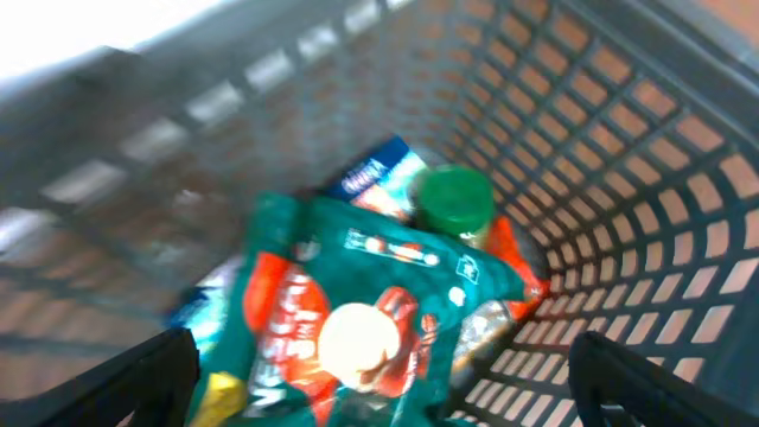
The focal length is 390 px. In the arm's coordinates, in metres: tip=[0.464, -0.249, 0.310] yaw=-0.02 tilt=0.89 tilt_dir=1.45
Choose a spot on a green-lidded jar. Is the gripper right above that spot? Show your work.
Green-lidded jar: pixel (457, 206)
Where the gripper would land: (350, 371)
Error right in the picture ≈ 0.087 m
Error up in the picture ≈ 0.133 m
Picture right, in the arm's axes = (cos(yaw), sin(yaw)) = (cos(-0.02), sin(-0.02)) = (1.000, -0.020)
Picture up, in the arm's axes = (-sin(yaw), cos(yaw)) = (0.020, 1.000)
Move = error right × picture right + error up × picture up = 0.087 × (1.000, -0.020) + 0.133 × (0.020, 1.000) = (0.090, 0.131) m
New position = tip + move = (0.464, -0.249) + (0.090, 0.131) = (0.554, -0.118) m
Length of the move = √(0.090² + 0.131²) = 0.159 m
Lined up (within 0.02 m)? 0.159 ≥ 0.02, so no
